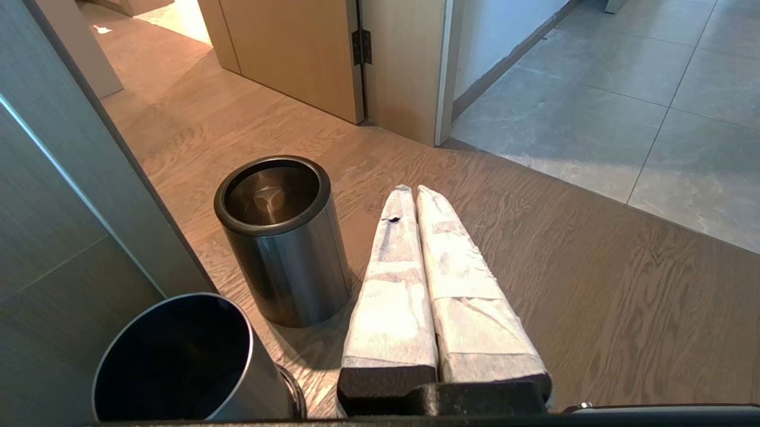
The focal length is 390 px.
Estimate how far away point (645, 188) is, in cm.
112.3
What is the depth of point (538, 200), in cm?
110.1
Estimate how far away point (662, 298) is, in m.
0.878
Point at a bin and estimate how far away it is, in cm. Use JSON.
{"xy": [273, 200], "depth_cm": 75.7}
